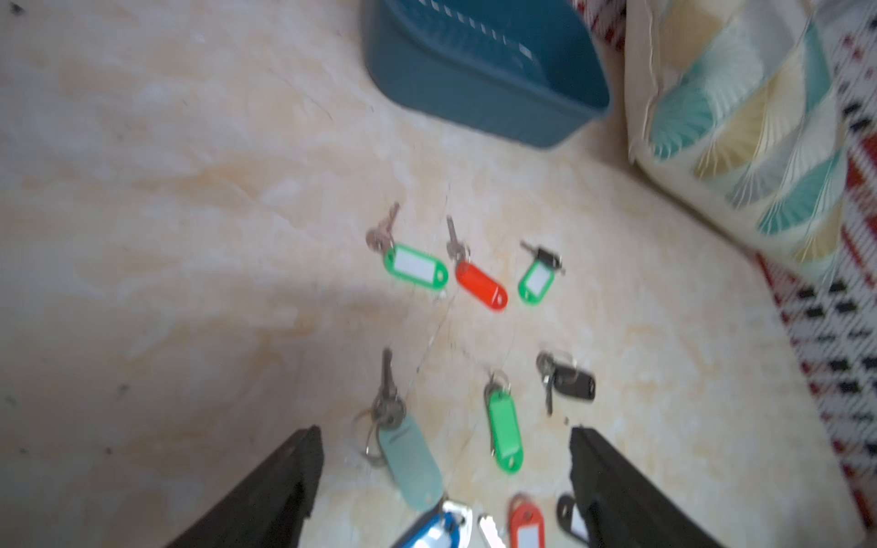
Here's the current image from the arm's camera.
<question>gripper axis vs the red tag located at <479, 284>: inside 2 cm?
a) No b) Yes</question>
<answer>a) No</answer>
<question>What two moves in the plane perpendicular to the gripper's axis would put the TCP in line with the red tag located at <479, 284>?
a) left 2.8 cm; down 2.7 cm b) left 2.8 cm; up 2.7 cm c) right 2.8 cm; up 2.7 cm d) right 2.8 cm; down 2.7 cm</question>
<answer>d) right 2.8 cm; down 2.7 cm</answer>
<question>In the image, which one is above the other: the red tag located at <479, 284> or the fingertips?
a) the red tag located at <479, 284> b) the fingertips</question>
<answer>a) the red tag located at <479, 284></answer>
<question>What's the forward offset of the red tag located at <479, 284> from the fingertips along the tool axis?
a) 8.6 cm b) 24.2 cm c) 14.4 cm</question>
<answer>c) 14.4 cm</answer>
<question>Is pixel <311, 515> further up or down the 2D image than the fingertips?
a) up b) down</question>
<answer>b) down</answer>
